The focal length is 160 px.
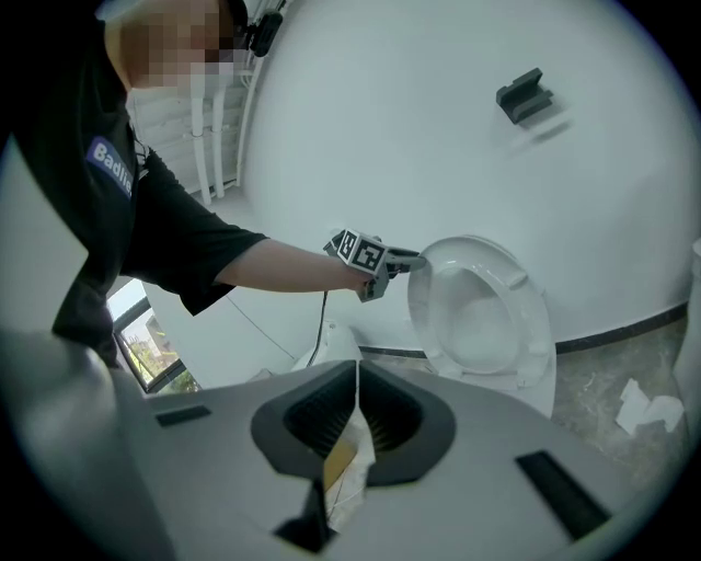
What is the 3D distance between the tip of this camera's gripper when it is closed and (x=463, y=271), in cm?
40.9

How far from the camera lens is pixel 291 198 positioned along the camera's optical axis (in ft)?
3.821

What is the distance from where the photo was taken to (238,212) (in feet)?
5.509

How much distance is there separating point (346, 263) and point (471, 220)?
0.553 metres

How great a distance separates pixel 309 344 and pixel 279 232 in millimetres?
1251

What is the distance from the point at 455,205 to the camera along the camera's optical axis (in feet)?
1.839

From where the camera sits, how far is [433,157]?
515 millimetres

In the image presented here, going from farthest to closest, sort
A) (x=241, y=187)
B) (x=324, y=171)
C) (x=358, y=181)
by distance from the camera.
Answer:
(x=241, y=187) → (x=324, y=171) → (x=358, y=181)

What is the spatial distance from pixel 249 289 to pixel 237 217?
899 mm

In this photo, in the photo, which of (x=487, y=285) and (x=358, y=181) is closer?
(x=487, y=285)

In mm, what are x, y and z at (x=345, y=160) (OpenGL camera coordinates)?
(-49, 609, -744)

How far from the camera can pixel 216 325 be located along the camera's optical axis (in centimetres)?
133.2

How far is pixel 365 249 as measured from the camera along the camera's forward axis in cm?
31.8

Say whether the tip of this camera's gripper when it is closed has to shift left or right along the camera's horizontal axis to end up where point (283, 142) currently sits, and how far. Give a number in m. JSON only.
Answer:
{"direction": "left", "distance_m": 0.502}

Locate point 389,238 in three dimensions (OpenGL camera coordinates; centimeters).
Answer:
(17.6, 20.9, -82.8)

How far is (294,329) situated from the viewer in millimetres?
1723

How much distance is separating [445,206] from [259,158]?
1587mm

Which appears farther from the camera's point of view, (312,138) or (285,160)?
(285,160)

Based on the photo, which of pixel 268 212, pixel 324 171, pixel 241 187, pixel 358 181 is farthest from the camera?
pixel 241 187

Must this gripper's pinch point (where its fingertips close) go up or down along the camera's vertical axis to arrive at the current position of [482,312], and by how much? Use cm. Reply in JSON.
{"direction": "down", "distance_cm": 3.9}

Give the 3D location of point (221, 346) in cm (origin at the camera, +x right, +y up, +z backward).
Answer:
(-132.2, -67.4, -131.5)

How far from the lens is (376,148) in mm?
625

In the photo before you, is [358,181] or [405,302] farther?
[405,302]

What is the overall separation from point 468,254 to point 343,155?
2.517 feet

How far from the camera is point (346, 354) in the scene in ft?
4.078

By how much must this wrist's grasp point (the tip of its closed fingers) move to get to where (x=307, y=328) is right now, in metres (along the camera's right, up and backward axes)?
(-0.534, -0.505, -1.688)

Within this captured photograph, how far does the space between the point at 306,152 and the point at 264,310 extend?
1497 mm
